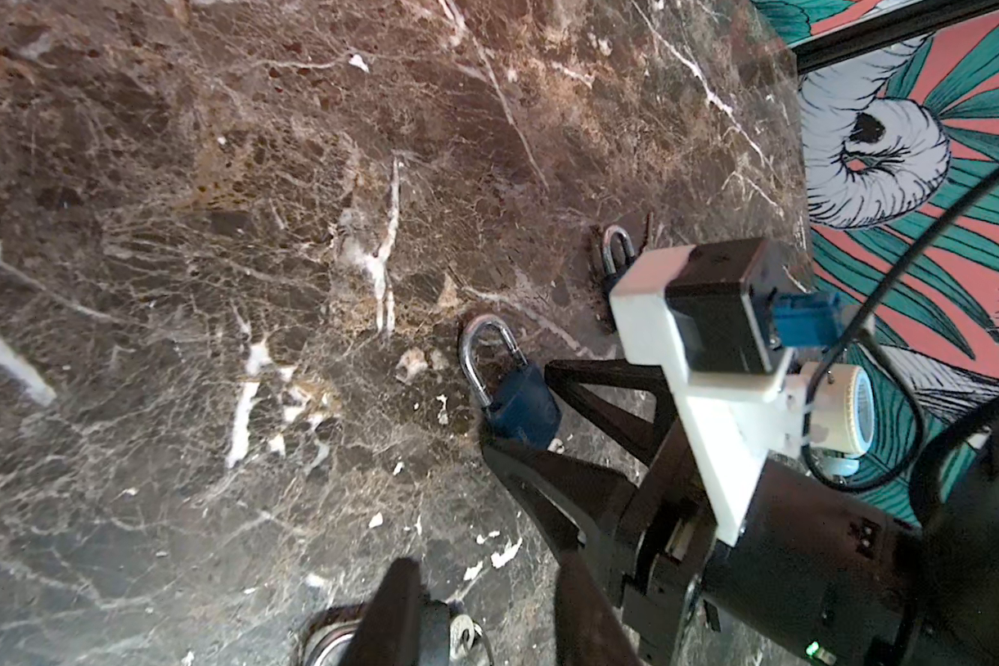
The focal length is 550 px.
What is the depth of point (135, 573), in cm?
16.1
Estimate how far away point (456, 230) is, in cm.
26.4
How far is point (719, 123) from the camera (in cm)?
51.3
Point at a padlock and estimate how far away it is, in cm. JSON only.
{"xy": [521, 410], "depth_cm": 26.4}
